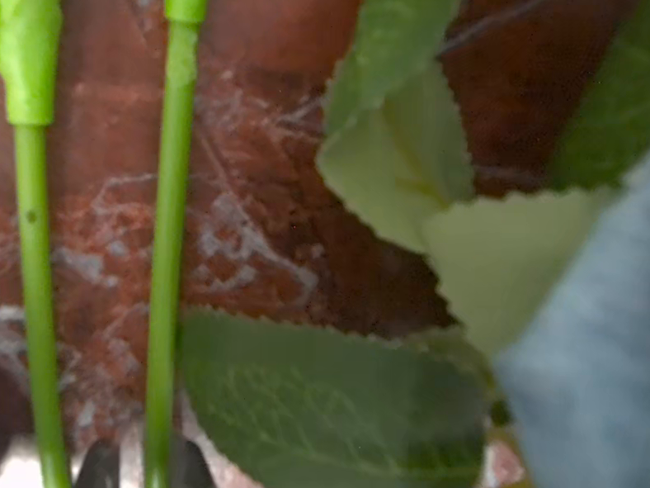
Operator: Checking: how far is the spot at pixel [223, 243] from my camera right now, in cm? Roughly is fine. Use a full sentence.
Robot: Seen from the camera, the spot at pixel [223, 243] lies at a depth of 10 cm.
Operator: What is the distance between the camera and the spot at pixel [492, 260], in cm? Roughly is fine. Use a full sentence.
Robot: From the lens, the spot at pixel [492, 260] is about 7 cm away.
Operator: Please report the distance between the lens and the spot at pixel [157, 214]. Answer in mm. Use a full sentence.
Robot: The range from the camera to the spot at pixel [157, 214] is 89 mm.
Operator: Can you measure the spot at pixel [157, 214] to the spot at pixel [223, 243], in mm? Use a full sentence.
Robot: Between the spot at pixel [157, 214] and the spot at pixel [223, 243], the distance is 13 mm.
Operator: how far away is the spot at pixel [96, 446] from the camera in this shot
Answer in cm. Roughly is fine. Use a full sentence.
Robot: Looking through the camera, the spot at pixel [96, 446] is about 9 cm away.
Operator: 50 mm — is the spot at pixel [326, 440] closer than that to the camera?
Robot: Nope
